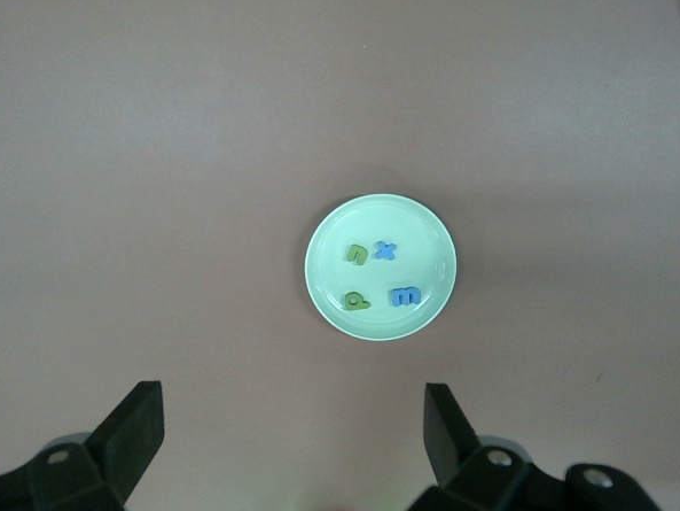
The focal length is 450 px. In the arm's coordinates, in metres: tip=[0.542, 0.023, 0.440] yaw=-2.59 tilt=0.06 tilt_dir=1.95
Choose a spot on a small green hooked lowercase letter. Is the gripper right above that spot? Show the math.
Small green hooked lowercase letter: pixel (357, 253)
Spot straight below the gripper: (317, 238)
Offset right in the image ≈ 0.054 m
Offset up in the image ≈ -0.024 m
Image right, in the arm's axes = (cos(yaw), sin(yaw)) = (cos(-2.59), sin(-2.59)) = (-0.852, -0.524)
Image up, in the arm's axes = (-sin(yaw), cos(yaw)) = (0.524, -0.852)
Move = offset right × image right + offset up × image up = 0.054 × (-0.852, -0.524) + (-0.024) × (0.524, -0.852) = (-0.059, -0.008) m
Goal = tip + move = (0.542, 0.023) + (-0.059, -0.008) = (0.483, 0.015) m
Length of the move = √((-0.059)² + (-0.008)²) = 0.060 m
Lined up (within 0.02 m)? 0.060 ≥ 0.02, so no
